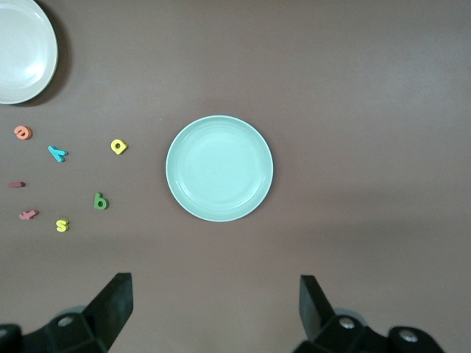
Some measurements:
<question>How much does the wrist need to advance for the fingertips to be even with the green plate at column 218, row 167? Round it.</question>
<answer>Around 15 inches to go.</answer>
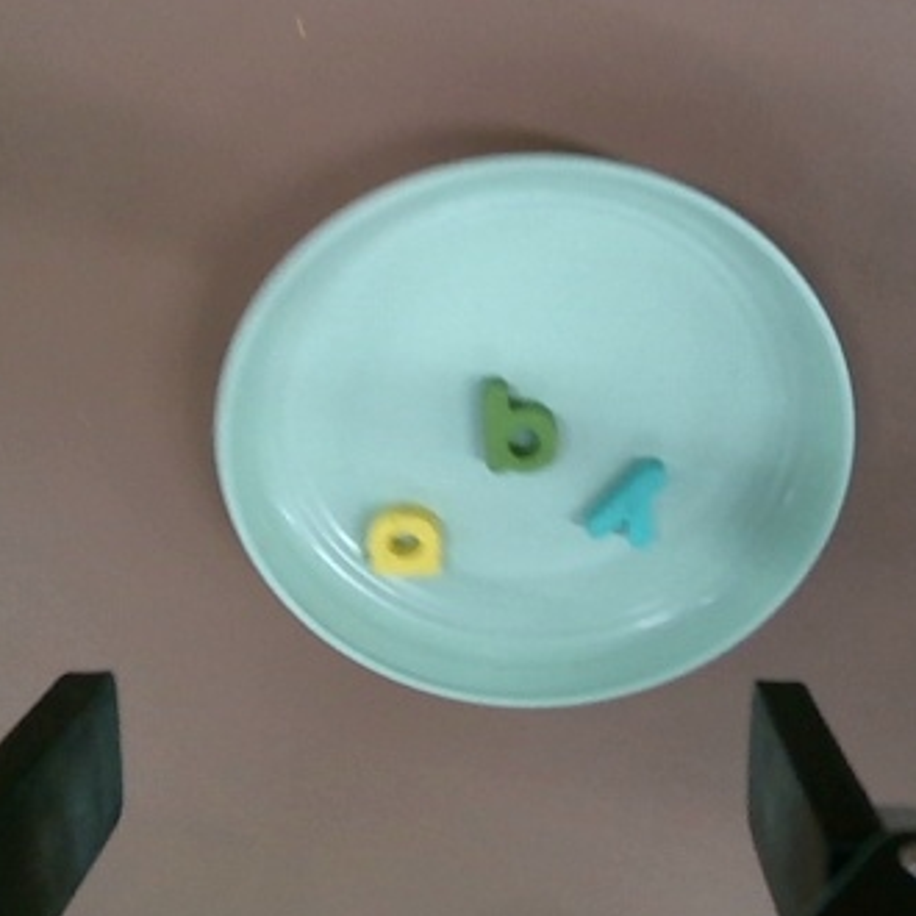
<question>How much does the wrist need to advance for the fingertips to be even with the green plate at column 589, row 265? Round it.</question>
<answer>Around 7 inches to go.</answer>
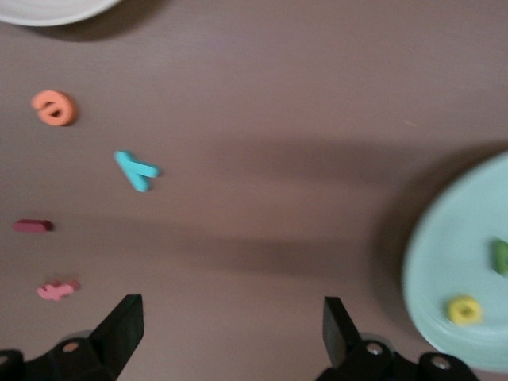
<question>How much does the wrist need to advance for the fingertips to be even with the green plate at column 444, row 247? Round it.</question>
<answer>Around 3 inches to go.</answer>
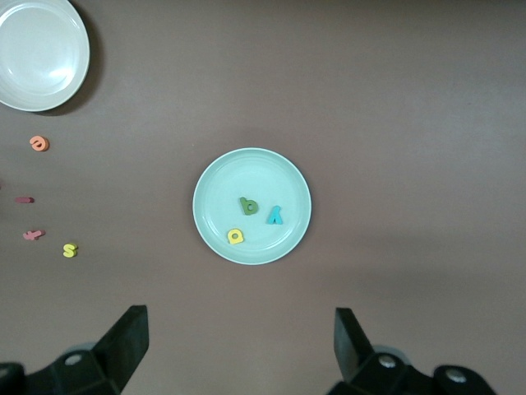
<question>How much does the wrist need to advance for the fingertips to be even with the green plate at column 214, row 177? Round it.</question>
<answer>Around 15 inches to go.</answer>
